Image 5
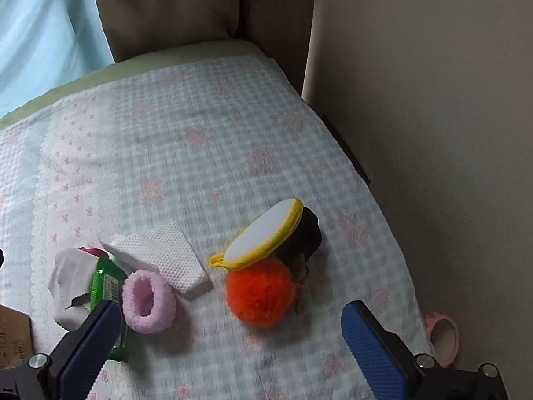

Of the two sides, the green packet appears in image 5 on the left.
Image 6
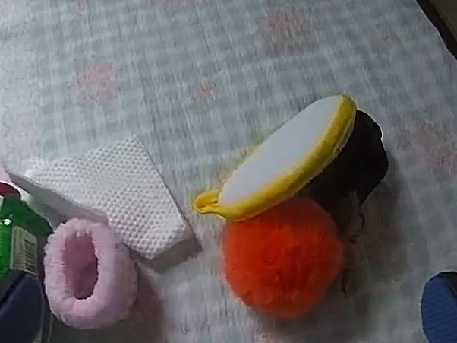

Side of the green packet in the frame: left.
